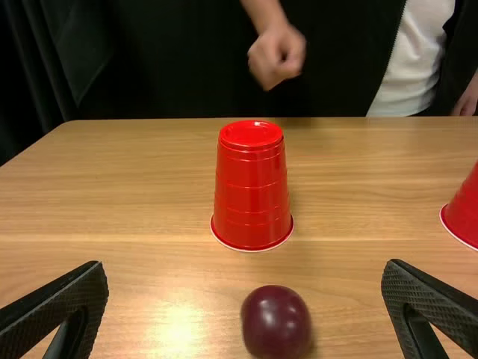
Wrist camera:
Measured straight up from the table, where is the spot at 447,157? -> 0 millimetres.
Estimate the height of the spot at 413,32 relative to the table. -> 153 millimetres.
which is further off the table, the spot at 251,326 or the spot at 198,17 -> The spot at 198,17.
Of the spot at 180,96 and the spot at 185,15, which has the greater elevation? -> The spot at 185,15.
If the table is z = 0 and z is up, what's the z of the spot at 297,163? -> 0 millimetres.
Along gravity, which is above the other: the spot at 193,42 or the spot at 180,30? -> The spot at 180,30.
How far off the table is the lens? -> 228 millimetres.
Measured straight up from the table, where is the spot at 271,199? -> 63 millimetres.
